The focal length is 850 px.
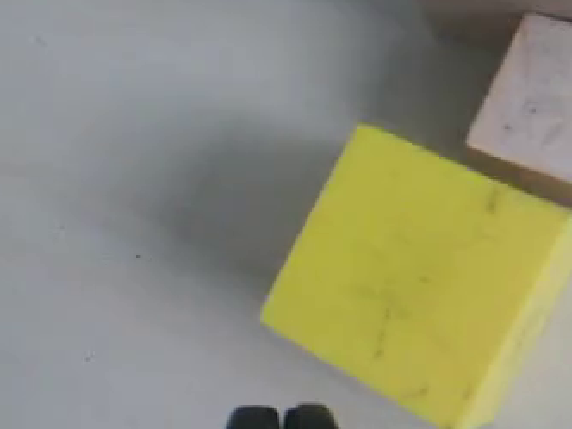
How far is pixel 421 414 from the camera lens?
208 mm

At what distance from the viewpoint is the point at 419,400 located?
208mm

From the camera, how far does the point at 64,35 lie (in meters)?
0.35

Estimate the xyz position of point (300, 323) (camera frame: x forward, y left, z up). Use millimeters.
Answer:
(223, -4, -29)

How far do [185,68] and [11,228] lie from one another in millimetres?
97

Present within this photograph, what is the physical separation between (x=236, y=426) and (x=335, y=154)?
19.2 cm

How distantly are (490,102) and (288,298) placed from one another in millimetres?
77

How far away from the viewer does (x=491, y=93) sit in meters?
0.23

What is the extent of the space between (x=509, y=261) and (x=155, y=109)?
0.17 meters

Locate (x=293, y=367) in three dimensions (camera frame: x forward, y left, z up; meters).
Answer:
(0.286, -0.003, -0.052)

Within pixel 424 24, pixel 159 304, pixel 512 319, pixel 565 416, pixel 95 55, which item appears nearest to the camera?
pixel 512 319

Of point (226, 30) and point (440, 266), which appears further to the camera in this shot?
point (226, 30)

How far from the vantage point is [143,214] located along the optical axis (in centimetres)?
31.8

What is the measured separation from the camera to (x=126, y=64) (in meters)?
0.33

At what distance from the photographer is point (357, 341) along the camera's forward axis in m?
0.22

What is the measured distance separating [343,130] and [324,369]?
3.23 inches

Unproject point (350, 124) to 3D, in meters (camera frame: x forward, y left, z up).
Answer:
(0.293, -0.022, 0.031)

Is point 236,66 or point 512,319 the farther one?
point 236,66

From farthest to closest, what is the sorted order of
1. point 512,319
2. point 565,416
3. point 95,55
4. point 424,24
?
point 95,55 → point 424,24 → point 565,416 → point 512,319

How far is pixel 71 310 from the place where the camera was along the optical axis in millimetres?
323

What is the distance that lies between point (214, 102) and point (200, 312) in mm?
78

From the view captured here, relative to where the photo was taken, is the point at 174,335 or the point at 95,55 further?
the point at 95,55

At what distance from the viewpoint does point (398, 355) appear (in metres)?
0.21
